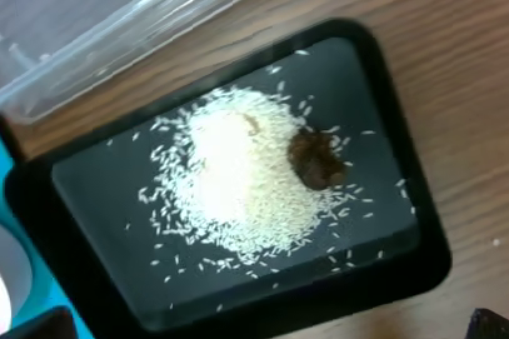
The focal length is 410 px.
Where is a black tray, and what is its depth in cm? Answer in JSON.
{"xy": [70, 189], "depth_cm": 31.7}
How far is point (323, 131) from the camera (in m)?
0.281
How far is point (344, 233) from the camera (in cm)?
30.5
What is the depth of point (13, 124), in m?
0.306
